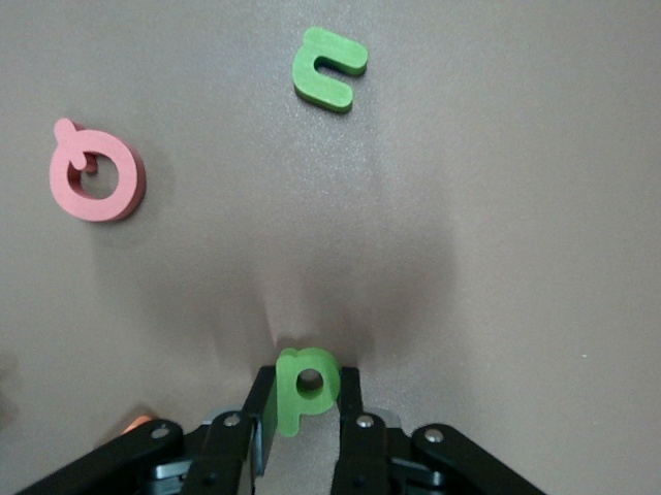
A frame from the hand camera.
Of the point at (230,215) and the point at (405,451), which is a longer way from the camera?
My answer is the point at (230,215).
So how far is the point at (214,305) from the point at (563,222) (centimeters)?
My estimate is 13.9 centimeters.
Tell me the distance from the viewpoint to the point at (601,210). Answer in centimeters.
Estimated at 15.2 centimeters.
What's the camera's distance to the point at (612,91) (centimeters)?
It's about 14.8 centimeters away.
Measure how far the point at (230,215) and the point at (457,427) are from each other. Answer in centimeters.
The distance is about 12.3 centimeters.
